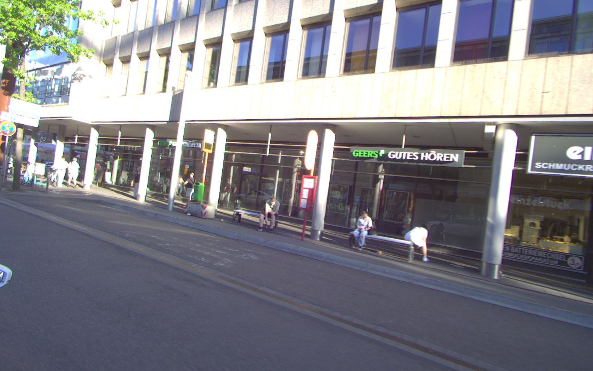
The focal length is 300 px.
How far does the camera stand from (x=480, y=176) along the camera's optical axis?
10.8 metres

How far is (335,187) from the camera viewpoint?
1383 centimetres

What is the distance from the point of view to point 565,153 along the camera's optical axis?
7.25 meters

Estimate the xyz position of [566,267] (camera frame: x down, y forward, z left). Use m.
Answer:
(2.19, 9.45, -8.33)

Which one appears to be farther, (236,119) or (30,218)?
(236,119)

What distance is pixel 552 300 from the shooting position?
6152 millimetres

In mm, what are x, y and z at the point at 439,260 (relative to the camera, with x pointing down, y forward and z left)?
(2012, 9536, -4442)

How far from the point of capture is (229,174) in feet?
67.0

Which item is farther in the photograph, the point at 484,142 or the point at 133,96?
the point at 133,96

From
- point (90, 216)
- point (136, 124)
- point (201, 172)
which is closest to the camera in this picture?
point (90, 216)

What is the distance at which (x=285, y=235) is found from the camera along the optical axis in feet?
34.4

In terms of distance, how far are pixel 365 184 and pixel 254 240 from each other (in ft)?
24.9

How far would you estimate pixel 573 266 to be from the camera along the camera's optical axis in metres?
9.39

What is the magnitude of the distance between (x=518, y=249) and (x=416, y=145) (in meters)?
4.78

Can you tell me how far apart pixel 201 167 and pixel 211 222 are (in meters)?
8.29

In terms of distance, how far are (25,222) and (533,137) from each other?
42.2ft

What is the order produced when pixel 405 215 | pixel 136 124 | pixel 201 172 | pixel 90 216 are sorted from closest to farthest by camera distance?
pixel 90 216
pixel 405 215
pixel 136 124
pixel 201 172

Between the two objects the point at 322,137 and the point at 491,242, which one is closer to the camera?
the point at 491,242

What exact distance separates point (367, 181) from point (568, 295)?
856 cm

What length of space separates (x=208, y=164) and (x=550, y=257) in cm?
1686

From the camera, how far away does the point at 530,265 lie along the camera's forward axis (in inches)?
390

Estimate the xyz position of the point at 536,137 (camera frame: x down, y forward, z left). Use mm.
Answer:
(-1339, 7528, -5885)

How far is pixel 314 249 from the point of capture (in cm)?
822
